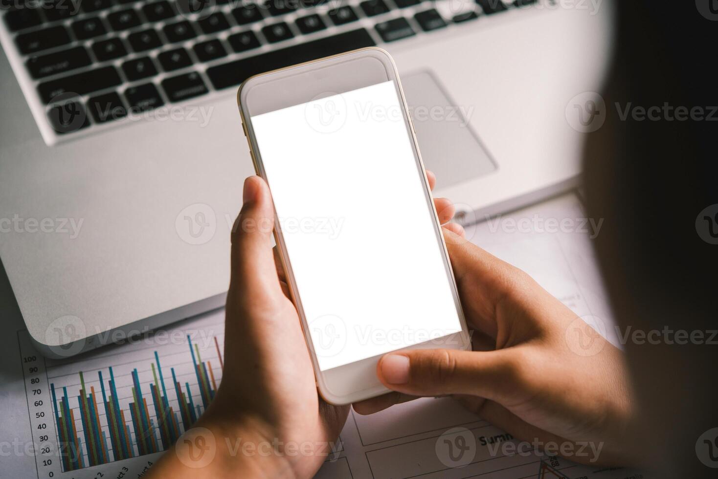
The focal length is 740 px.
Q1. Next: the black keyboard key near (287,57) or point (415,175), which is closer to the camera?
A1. point (415,175)

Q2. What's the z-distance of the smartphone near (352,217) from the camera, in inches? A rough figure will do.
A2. Depth: 12 in.

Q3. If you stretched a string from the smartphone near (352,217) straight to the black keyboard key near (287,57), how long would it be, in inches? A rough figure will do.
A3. 5 in

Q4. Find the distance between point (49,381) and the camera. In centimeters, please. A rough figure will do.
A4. I'd say 32 cm.

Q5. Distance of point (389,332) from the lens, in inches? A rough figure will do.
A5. Approximately 12 in.

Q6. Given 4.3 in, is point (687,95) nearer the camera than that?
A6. Nope.

